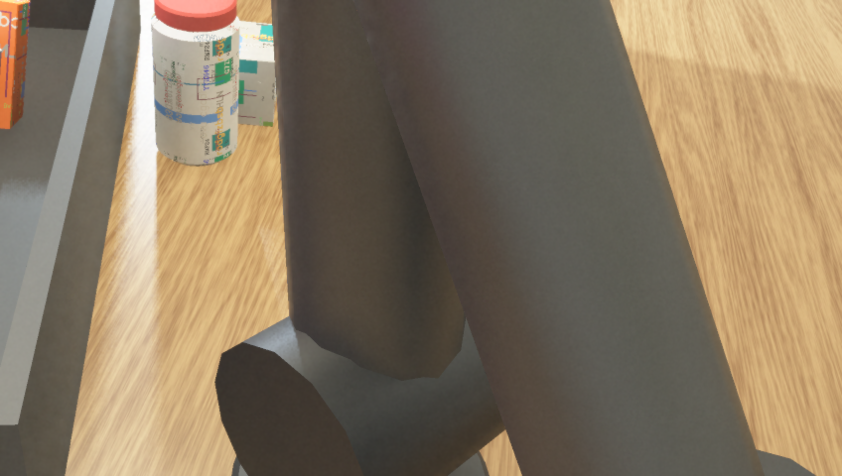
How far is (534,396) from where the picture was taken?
31.7 centimetres

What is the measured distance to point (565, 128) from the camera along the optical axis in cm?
29.8

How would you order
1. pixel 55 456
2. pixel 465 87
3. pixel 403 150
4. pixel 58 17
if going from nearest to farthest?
pixel 465 87, pixel 403 150, pixel 55 456, pixel 58 17

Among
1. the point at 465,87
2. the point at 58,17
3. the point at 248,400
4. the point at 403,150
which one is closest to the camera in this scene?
the point at 465,87

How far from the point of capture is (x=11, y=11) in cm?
71.5

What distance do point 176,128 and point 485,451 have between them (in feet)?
1.16

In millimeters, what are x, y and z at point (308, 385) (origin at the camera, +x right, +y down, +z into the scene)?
(-47, 62, 406)

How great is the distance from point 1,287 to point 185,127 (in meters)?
0.19

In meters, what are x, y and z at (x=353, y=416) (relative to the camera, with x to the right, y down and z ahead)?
(-0.028, 0.074, 0.405)

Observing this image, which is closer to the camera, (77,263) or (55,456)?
(55,456)

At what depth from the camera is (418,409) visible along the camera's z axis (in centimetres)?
42.6

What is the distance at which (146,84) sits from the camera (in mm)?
868

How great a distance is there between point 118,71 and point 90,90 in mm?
142

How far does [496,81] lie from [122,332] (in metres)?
0.41

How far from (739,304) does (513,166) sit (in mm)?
489

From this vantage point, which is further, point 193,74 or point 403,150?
point 193,74

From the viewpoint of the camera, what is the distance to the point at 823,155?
0.93 metres

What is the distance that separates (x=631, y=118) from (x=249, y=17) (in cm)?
75.2

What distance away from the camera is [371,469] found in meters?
0.41

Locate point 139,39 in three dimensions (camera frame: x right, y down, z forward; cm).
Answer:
(-26.8, -19.0, 92.8)

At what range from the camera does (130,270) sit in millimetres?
674

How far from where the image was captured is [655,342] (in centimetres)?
30.7
